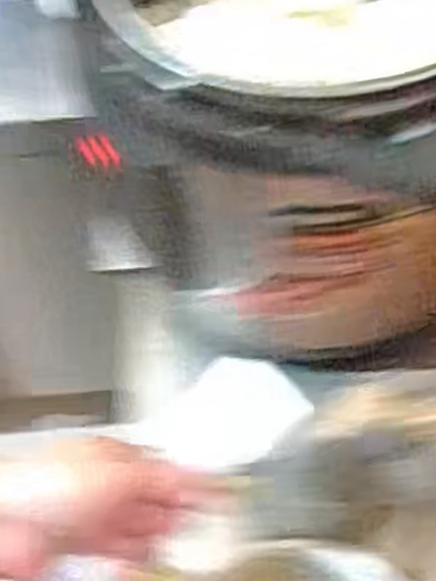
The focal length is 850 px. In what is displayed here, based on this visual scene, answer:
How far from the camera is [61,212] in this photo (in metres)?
0.948

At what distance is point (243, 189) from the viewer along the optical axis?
517mm

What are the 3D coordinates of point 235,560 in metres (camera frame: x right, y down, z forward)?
(0.013, 0.174, 0.594)

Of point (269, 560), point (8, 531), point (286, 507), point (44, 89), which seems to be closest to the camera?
point (8, 531)

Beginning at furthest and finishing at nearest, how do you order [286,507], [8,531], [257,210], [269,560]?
[286,507], [269,560], [257,210], [8,531]

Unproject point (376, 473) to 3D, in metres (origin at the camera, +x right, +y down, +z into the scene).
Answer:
(0.114, 0.128, 0.627)

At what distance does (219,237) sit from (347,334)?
14.5cm

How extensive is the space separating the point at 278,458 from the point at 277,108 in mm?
282

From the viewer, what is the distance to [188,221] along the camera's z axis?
1.861ft

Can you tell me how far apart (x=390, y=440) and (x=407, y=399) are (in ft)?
0.110

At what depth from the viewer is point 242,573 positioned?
1.920 feet

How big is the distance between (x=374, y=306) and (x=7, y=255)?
0.568m

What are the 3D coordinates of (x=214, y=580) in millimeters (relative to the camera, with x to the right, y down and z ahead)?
(-1, 182, 583)

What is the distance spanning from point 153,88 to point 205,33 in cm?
12.4

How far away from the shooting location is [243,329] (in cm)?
67.0

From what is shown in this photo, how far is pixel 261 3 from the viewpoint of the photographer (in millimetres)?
594

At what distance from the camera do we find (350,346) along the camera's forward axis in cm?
67.4

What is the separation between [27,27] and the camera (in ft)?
2.995

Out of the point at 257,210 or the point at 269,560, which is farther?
the point at 269,560

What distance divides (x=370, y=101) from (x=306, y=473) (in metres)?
0.296

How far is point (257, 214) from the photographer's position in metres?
0.535

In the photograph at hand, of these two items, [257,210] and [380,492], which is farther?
[380,492]
